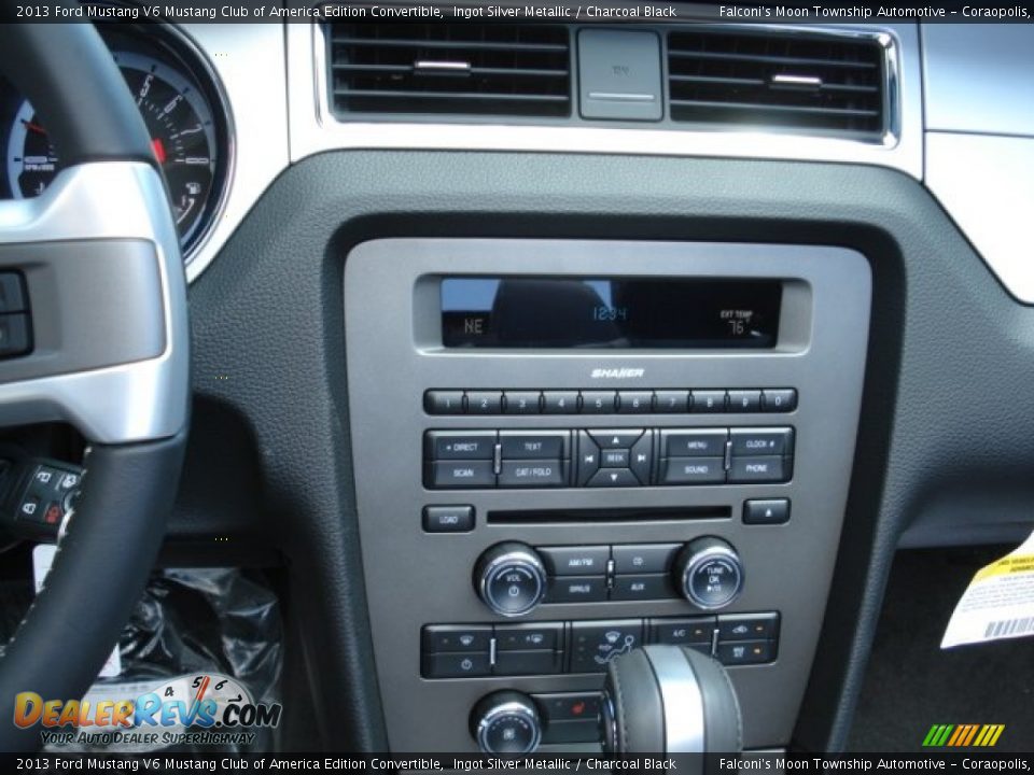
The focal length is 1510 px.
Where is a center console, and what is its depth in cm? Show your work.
Pixel: (595, 471)
Edge pixels: (371, 622), (870, 282)
Size in pixels = sqrt((870 - 371)^2 + (622 - 282)^2) = 604 px
Real size ≈ 31.2 cm
Distance = focal length * real size / size in pixels = 1510 * 31.2 / 604 = 78.0 cm
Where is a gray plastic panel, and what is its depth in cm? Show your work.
Pixel: (448, 562)
Edge pixels: (358, 493), (857, 416)
Size in pixels = sqrt((857 - 358)^2 + (493 - 416)^2) = 505 px
Real size ≈ 26.1 cm
Distance = focal length * real size / size in pixels = 1510 * 26.1 / 505 = 78.0 cm
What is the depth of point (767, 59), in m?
0.759
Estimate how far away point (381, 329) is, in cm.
74.8
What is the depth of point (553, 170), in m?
0.737
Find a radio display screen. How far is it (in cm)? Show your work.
Pixel: (610, 314)
Edge pixels: (442, 311), (778, 314)
Size in pixels = sqrt((778 - 442)^2 + (314 - 311)^2) = 336 px
Real size ≈ 17.1 cm
Distance = focal length * real size / size in pixels = 1510 * 17.1 / 336 = 76.8 cm
